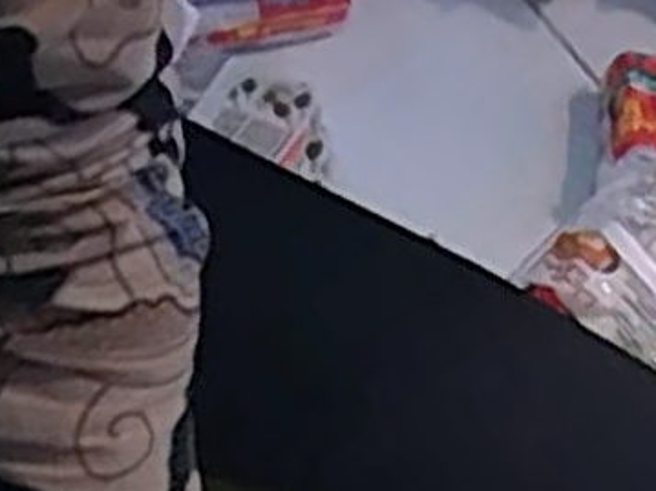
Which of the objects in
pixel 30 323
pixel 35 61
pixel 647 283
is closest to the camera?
pixel 35 61

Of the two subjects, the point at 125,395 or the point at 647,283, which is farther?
the point at 647,283

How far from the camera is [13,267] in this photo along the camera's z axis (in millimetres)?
349

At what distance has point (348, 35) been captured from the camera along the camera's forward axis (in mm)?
840

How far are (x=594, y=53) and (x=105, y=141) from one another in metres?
0.520

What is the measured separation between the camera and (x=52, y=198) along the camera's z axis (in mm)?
345

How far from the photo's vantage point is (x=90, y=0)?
31.1 cm

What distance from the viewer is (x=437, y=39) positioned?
832 millimetres

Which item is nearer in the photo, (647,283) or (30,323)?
(30,323)

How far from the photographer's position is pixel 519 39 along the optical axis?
0.825 meters

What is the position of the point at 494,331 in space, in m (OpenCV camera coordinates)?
(0.057, 0.030, 0.484)

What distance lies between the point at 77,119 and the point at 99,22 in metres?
0.026

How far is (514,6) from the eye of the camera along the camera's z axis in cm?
83.3

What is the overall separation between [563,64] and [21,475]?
0.528 m

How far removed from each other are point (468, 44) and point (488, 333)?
377 millimetres

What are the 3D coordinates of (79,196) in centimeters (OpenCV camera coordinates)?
(-6.1, -1.2, 34.9)

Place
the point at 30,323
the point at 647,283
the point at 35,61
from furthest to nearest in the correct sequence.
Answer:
1. the point at 647,283
2. the point at 30,323
3. the point at 35,61

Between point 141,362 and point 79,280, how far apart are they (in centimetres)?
2.7

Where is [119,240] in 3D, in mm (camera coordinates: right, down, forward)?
(-52, -1, 350)

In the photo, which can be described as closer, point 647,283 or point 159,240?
point 159,240

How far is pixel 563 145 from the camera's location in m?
0.792

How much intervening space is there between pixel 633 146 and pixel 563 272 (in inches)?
6.48

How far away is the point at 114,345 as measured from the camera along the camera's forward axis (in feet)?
1.165
